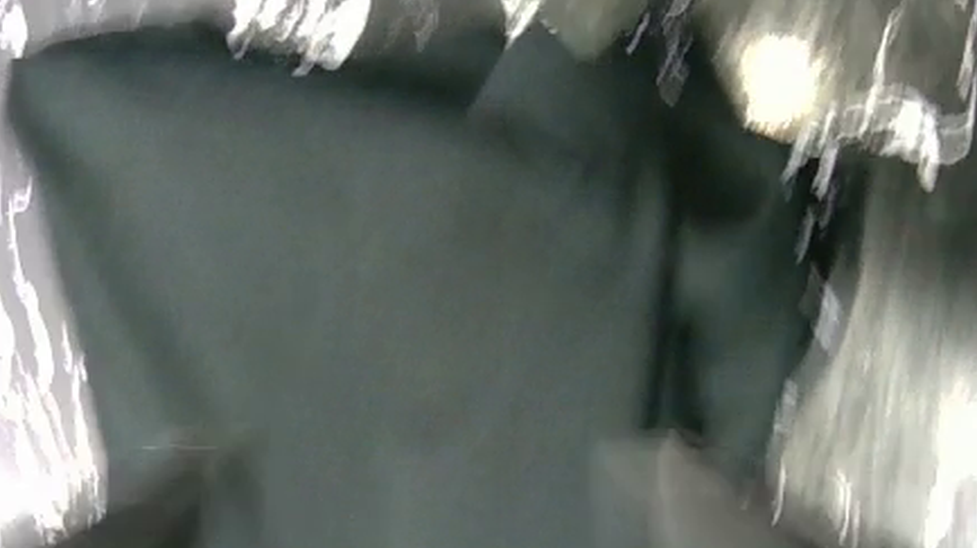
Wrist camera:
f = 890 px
Moving straight along its axis, the tool tip reaches the level of the black cloth at (382,269) after 88 millimetres.
The lateral shift required before the jaws line up with the black cloth at (382,269) is 14 millimetres to the left.
